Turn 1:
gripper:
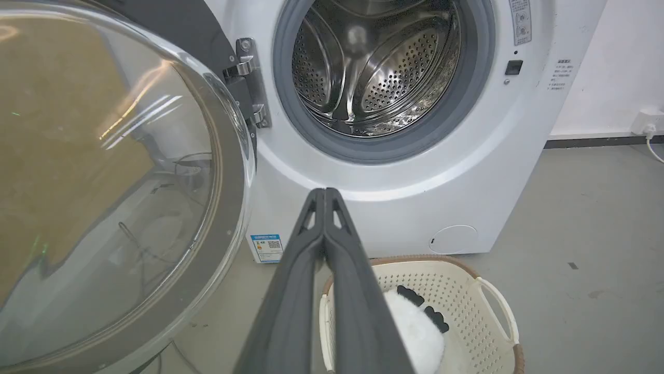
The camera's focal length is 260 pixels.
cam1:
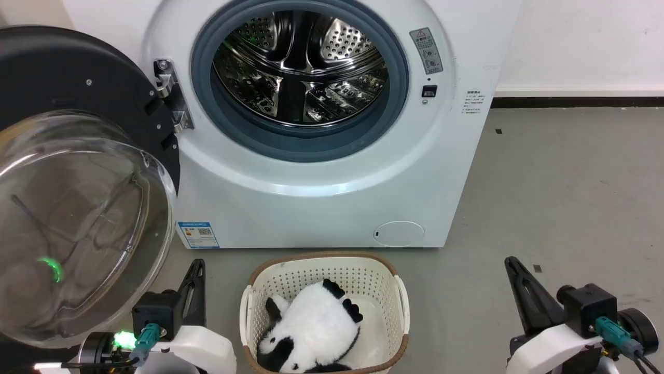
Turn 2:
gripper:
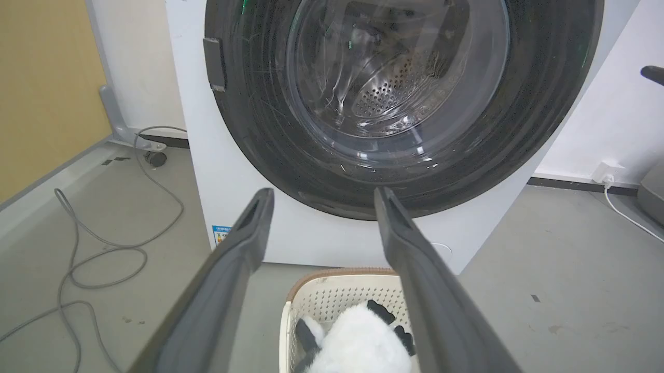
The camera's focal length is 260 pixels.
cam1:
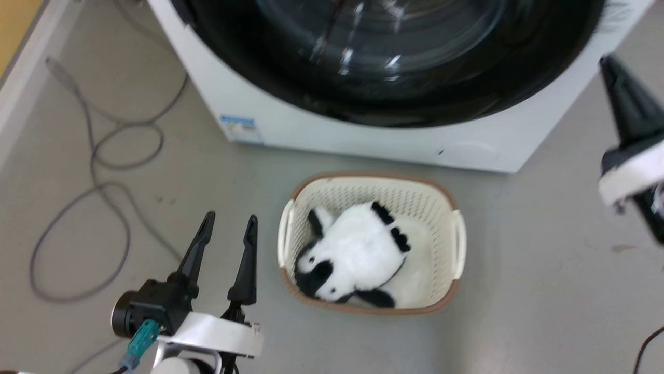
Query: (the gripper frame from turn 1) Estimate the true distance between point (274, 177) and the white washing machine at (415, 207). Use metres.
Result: ~0.303m
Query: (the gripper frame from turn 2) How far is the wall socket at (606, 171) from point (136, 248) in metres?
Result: About 1.772m.
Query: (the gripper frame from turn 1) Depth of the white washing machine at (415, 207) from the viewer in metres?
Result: Roughly 0.545m.
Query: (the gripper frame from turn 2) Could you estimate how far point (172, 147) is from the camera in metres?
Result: The camera is 1.024m from point (172, 147).
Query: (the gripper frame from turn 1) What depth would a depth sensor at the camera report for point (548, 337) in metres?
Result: 0.506m, roughly.
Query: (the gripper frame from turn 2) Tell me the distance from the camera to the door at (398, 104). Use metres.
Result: It's 0.429m away.
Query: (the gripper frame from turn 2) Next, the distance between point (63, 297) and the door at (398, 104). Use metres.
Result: Estimated: 0.787m.
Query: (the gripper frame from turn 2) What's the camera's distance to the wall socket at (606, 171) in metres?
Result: That's 1.056m.
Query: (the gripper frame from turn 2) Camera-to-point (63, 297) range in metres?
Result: Roughly 0.503m from the viewpoint.
